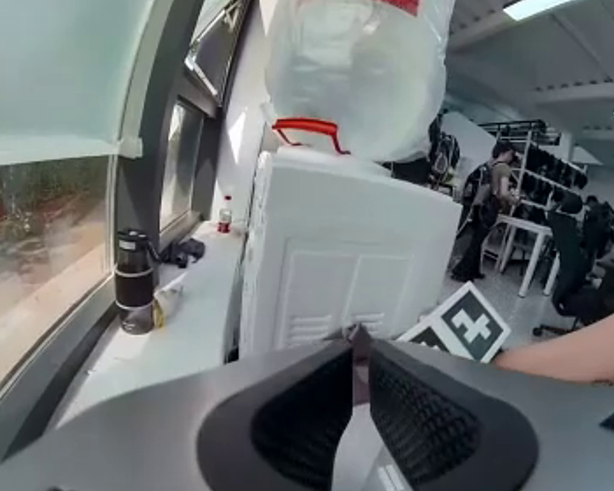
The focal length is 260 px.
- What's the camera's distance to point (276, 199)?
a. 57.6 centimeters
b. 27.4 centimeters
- b. 27.4 centimeters
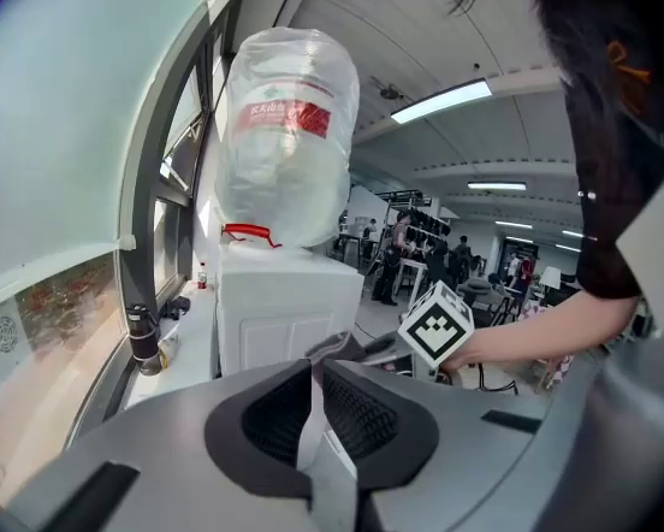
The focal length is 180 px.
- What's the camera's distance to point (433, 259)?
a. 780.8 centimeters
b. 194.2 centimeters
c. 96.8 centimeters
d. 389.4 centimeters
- b. 194.2 centimeters
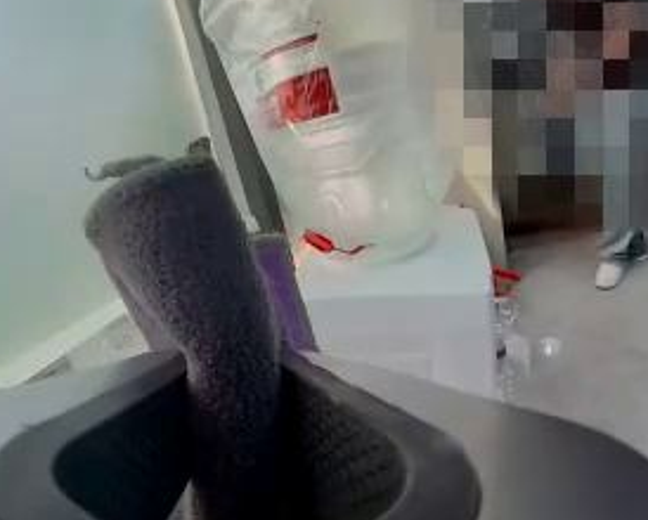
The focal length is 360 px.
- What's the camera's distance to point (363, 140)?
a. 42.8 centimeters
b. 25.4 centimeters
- a. 42.8 centimeters
